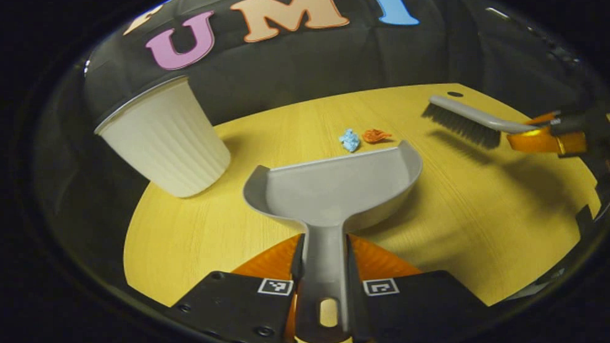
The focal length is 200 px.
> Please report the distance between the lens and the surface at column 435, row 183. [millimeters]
236 mm
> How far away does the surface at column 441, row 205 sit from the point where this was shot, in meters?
0.205 m
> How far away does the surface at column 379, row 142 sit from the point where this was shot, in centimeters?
36.0 cm
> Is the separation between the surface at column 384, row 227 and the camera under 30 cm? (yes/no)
yes
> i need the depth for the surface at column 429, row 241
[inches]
6.9 in
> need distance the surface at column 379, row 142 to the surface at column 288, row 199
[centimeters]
23.0 cm
